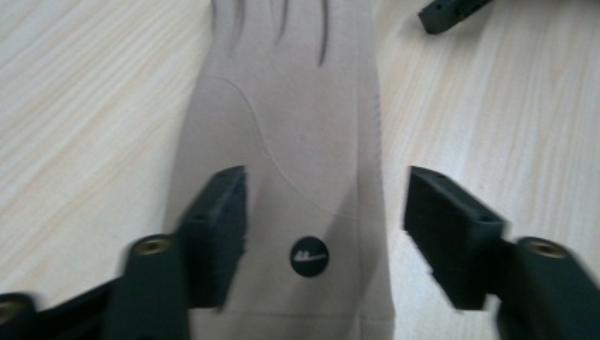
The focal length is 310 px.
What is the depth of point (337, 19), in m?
0.198
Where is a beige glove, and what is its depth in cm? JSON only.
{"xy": [282, 119], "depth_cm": 17.0}
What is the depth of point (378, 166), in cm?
16.2
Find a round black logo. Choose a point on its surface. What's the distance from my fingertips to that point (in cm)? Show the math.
Where the fingertips would meet: at (326, 190), depth ≈ 11.4 cm
Round black logo: at (309, 255), depth ≈ 13.4 cm
Forward = object depth − fingertip depth = 13.4 − 11.4 = 2.0 cm
Right of the fingertips ≈ -0.6 cm
Down from the fingertips ≈ 3.0 cm
Total distance = √(forward² + right² + down²) = √(2.0² + (-0.6)² + 3.0²) = 3.7 cm
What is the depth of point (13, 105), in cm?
15.7
